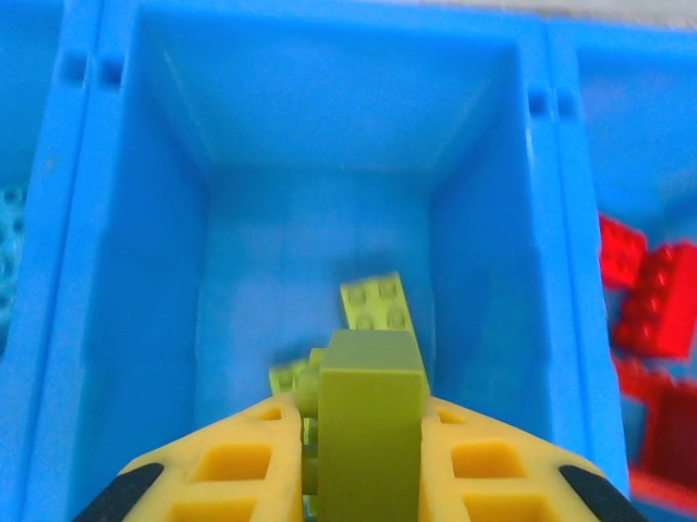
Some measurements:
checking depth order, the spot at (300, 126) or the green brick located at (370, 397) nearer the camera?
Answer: The green brick located at (370, 397).
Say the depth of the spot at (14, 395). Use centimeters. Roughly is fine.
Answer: 11 centimeters.
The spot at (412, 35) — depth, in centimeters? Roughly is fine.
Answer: 15 centimeters.
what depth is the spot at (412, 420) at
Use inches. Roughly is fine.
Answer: 3 inches.
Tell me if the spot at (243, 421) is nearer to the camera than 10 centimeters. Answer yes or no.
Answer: Yes.
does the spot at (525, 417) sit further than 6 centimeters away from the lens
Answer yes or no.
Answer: Yes.
